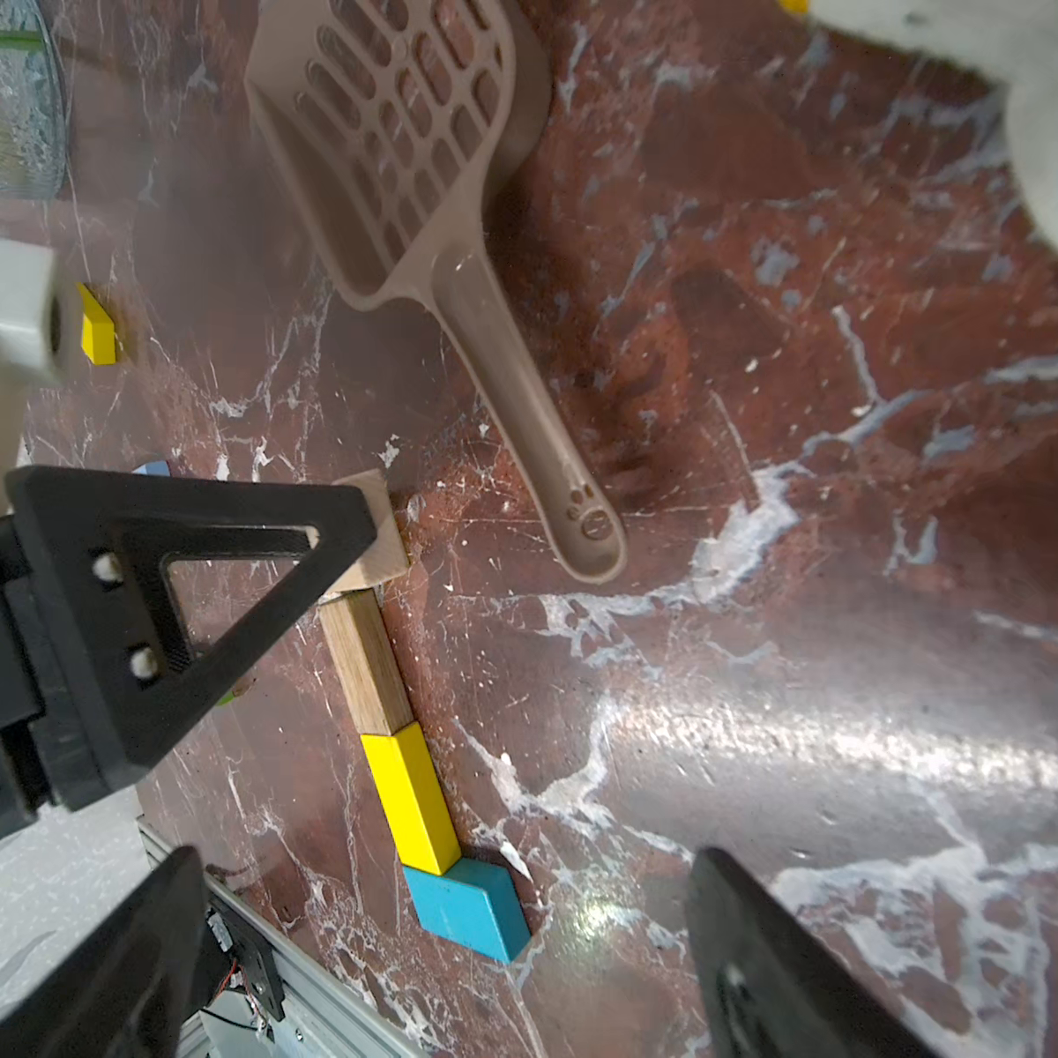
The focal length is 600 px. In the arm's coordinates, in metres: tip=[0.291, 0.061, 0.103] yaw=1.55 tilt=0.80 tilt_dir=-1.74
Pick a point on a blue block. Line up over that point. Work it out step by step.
Blue block: at (465, 901)
Going straight down, the gripper lands at: (708, 638)
Gap right in the image ≈ -0.074 m
Gap up in the image ≈ -0.143 m
Image right, in the arm's axes = (cos(yaw), sin(yaw)) = (cos(1.55), sin(1.55)) = (0.021, 1.000)
Image up, in the arm's axes = (-sin(yaw), cos(yaw)) = (-1.000, 0.021)
Move = gap right × image right + gap up × image up = -0.074 × (0.021, 1.000) + (-0.143) × (-1.000, 0.021) = (0.141, -0.077) m
New position = tip + move = (0.291, 0.061) + (0.141, -0.077) = (0.432, -0.016) m
Distance to move = √(0.141² + (-0.077)²) = 0.161 m
Lined up already (within 0.02 m)? 0.161 ≥ 0.02, so no
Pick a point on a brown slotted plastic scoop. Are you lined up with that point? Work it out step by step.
Brown slotted plastic scoop: at (400, 93)
Going straight down, the gripper lands at: (708, 638)
Gap right in the image ≈ -0.117 m
Gap up in the image ≈ 0.136 m
Image right, in the arm's axes = (cos(yaw), sin(yaw)) = (cos(1.55), sin(1.55)) = (0.021, 1.000)
Image up, in the arm's axes = (-sin(yaw), cos(yaw)) = (-1.000, 0.021)
Move = gap right × image right + gap up × image up = -0.117 × (0.021, 1.000) + 0.136 × (-1.000, 0.021) = (-0.138, -0.114) m
New position = tip + move = (0.291, 0.061) + (-0.138, -0.114) = (0.153, -0.053) m
Distance to move = √((-0.138)² + (-0.114)²) = 0.179 m
Lined up (within 0.02 m)? 0.179 ≥ 0.02, so no
